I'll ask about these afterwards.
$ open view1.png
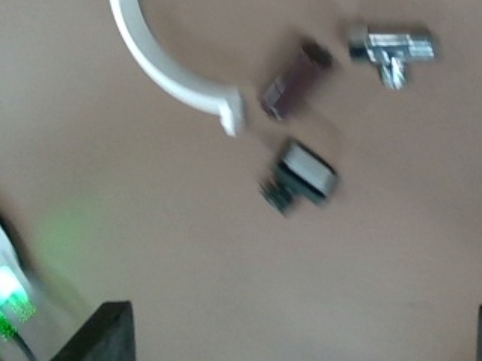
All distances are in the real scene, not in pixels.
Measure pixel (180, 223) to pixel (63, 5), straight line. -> 222 millimeters.
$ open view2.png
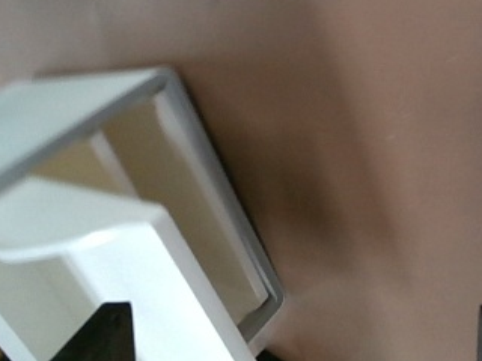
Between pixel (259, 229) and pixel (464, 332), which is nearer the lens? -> Pixel (464, 332).
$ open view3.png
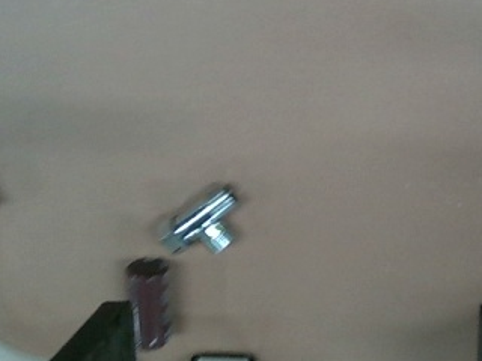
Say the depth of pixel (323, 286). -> 454 millimeters.
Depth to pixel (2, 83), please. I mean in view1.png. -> 552 millimeters.
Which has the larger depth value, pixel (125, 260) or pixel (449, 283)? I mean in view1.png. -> Pixel (125, 260).
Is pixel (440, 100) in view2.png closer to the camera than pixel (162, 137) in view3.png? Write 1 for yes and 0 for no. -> 1
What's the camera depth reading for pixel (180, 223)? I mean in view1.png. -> 581 millimeters.
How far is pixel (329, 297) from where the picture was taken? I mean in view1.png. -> 573 millimeters.
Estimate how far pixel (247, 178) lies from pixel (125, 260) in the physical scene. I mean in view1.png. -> 189 millimeters.
